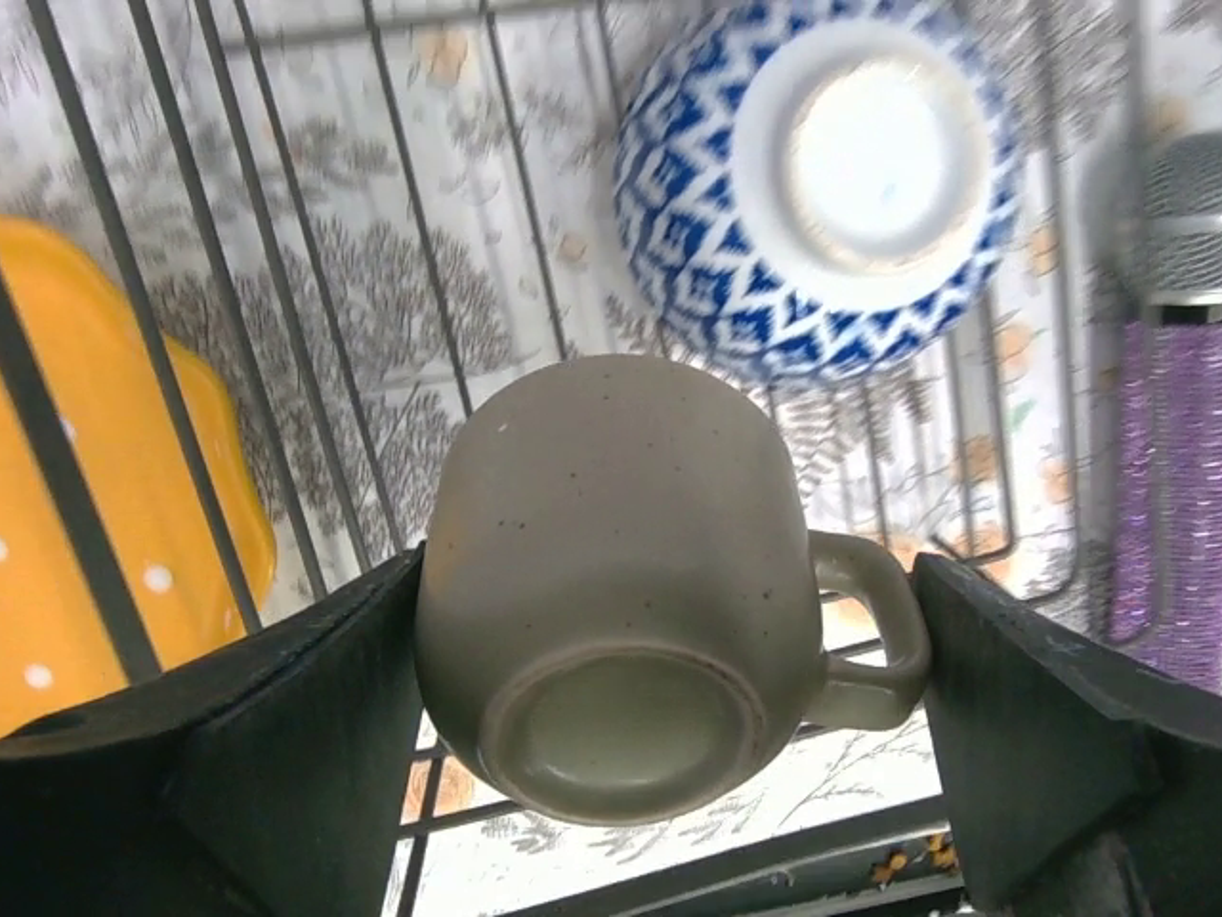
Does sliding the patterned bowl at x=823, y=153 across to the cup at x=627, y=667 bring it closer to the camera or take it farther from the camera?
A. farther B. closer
B
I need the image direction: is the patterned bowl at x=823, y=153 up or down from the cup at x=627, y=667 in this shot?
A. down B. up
B
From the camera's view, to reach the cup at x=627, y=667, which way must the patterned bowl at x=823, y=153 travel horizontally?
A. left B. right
A
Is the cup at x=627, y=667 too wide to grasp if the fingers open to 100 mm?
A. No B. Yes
A
